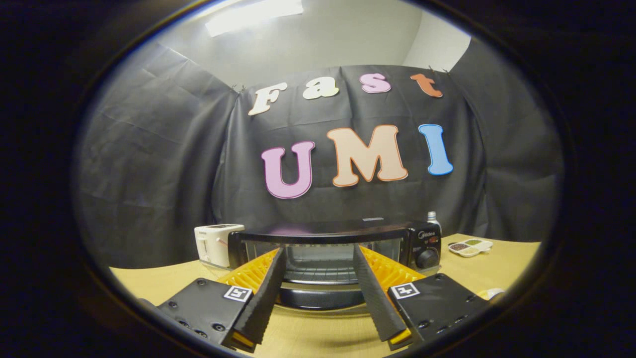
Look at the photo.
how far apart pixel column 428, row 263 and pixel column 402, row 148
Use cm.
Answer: Approx. 65.5cm.
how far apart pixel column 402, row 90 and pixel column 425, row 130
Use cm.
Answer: Approx. 34.8cm.
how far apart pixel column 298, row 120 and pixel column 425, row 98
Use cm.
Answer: Approx. 79.3cm.
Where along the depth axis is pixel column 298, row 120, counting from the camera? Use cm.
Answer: Approx. 82.1cm.
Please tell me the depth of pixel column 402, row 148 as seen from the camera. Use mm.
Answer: Approx. 686mm.
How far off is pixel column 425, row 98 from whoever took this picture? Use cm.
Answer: Approx. 70.1cm.
